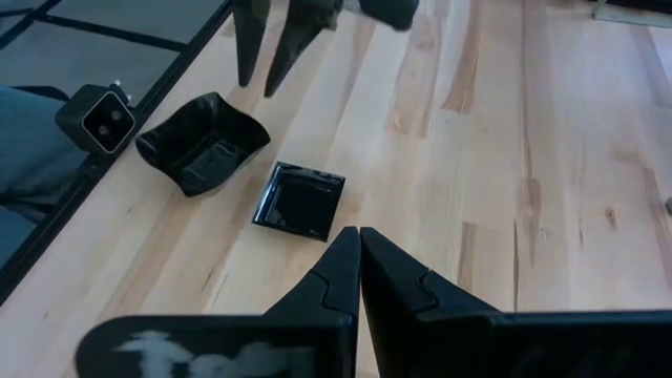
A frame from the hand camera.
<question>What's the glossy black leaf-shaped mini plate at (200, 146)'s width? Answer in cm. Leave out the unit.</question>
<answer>8.2</answer>
